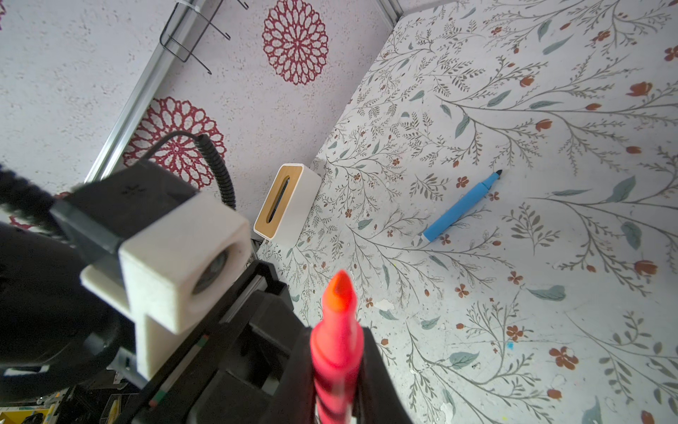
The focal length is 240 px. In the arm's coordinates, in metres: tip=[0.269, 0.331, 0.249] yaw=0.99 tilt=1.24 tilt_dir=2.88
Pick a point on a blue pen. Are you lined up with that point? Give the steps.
Blue pen: pixel (471, 198)
Where the gripper would land if lowered vertically: (496, 372)
Error right in the image ≈ 0.042 m (measured parallel to the ground, though from here the point appears left of the landing spot)
Error up in the image ≈ 0.169 m
Image right, in the arm's axes = (cos(yaw), sin(yaw)) = (cos(0.99), sin(0.99)) = (0.549, 0.836)
Image up, in the arm's axes = (-sin(yaw), cos(yaw)) = (-0.836, 0.549)
Move = error right × image right + error up × image up = 0.042 × (0.549, 0.836) + 0.169 × (-0.836, 0.549) = (-0.118, 0.128) m
Goal = tip + move = (0.269, 0.331) + (-0.118, 0.128) = (0.151, 0.459) m
Length of the move = √((-0.118)² + 0.128²) = 0.174 m
Lined up (within 0.02 m)? 0.174 ≥ 0.02, so no
